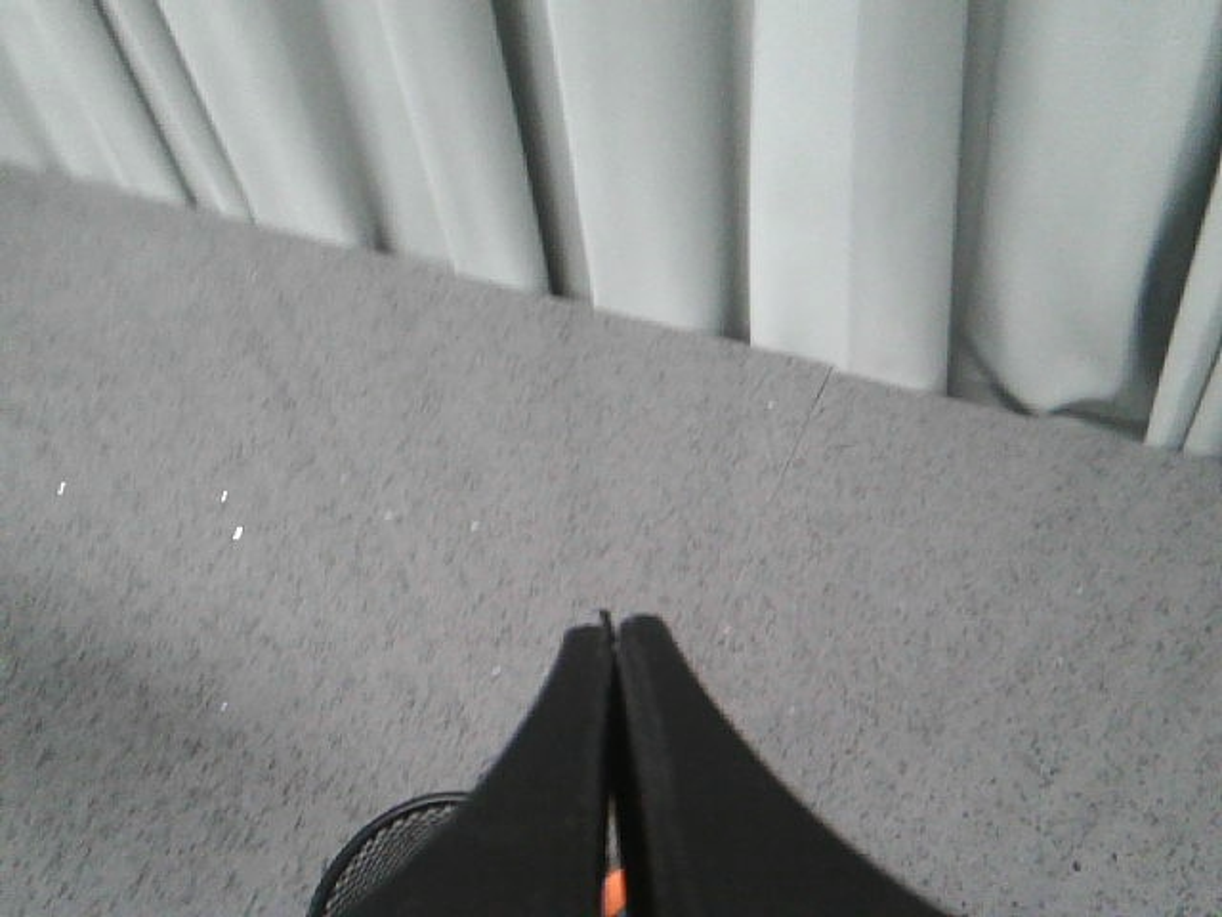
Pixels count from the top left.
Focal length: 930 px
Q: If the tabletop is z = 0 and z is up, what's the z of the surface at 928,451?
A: 0.0 cm
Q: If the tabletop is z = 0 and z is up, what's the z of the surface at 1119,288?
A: 7.5 cm
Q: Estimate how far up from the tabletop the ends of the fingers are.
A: 31.7 cm
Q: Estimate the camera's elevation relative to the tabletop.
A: 42.5 cm
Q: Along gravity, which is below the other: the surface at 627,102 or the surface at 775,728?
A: the surface at 775,728
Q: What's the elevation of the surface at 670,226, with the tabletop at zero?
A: 7.7 cm
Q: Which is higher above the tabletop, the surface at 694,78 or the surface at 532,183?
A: the surface at 694,78
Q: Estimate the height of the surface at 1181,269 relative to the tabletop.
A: 9.1 cm
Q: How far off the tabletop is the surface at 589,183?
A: 10.3 cm
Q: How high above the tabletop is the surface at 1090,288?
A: 7.0 cm
